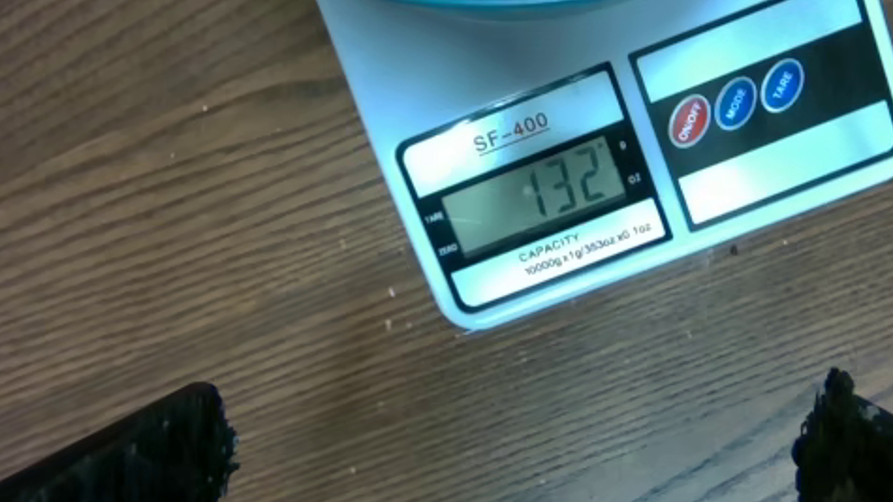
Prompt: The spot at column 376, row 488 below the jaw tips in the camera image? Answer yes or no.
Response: Yes.

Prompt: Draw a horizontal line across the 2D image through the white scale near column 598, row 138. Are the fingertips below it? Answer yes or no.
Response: Yes.

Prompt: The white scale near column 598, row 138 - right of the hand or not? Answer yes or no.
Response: yes

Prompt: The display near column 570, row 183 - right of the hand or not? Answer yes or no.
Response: yes

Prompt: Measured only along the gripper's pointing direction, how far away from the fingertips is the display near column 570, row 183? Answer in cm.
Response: 9.5 cm forward.

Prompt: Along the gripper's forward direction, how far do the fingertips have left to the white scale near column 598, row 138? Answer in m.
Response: Estimated 0.099 m.

